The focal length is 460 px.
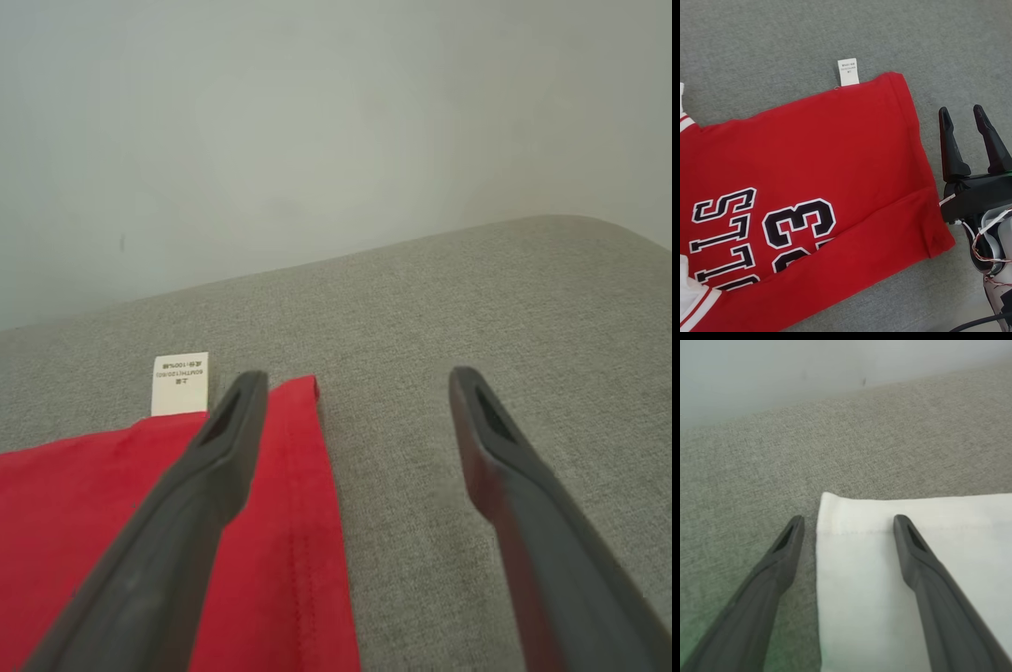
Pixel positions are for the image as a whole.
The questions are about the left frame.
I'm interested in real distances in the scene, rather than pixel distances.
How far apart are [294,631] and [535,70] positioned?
1.638 feet

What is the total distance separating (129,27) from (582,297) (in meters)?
0.404

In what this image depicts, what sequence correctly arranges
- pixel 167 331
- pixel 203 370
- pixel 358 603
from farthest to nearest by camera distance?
pixel 167 331, pixel 203 370, pixel 358 603

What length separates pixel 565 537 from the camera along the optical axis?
64 mm

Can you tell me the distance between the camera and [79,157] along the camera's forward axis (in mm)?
426

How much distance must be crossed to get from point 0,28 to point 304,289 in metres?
0.325

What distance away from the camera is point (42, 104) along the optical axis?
0.399 m

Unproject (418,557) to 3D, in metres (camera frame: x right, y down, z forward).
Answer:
(0.028, 0.075, 0.153)

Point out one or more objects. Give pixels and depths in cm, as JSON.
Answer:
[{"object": "pale wall", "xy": [336, 122], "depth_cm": 43.8}]

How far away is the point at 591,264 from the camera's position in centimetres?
29.6

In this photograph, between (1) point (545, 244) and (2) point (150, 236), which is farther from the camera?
(2) point (150, 236)

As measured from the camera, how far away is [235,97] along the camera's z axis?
0.416 m

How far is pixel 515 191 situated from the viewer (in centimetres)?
49.9

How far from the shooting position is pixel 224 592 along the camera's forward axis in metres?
0.151

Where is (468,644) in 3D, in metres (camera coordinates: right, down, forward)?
(0.039, 0.091, 0.131)

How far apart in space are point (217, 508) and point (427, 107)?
0.452 m

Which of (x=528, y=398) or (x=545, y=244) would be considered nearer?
(x=528, y=398)

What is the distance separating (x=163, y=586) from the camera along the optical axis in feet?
0.208
